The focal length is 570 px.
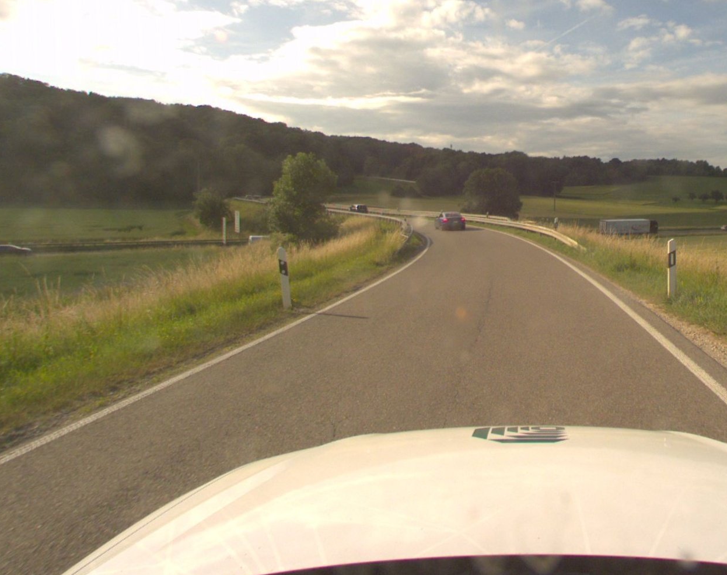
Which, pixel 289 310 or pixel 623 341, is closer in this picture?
pixel 623 341

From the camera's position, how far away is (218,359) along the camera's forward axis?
7093 mm

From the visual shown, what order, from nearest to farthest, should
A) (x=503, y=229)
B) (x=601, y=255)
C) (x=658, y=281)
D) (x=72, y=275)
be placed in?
(x=658, y=281), (x=601, y=255), (x=503, y=229), (x=72, y=275)

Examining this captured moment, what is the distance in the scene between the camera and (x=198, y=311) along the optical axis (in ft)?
34.8

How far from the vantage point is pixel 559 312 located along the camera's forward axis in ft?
27.3

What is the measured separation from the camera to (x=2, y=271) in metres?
63.9

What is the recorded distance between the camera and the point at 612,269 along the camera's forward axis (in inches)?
492

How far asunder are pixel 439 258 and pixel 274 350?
13.4m

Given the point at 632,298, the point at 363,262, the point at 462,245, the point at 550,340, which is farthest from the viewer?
the point at 462,245

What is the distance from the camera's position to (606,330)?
262 inches

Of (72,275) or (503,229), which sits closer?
(503,229)

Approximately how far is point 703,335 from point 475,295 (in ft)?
15.7

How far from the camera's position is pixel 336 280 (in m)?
13.9

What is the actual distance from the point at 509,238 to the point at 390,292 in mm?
19023

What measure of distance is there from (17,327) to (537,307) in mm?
6518

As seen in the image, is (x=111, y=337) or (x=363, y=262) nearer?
(x=111, y=337)

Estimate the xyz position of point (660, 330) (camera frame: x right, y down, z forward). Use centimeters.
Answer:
(366, 58, 650)

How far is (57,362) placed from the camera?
287 inches

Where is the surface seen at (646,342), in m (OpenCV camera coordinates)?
(3.20, 0.66, 6.00)

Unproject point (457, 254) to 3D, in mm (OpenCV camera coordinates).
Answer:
(3604, -1201, 21501)

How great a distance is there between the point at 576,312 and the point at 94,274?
2293 inches

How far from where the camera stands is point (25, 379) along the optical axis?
6864mm

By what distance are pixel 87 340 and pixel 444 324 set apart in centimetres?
442
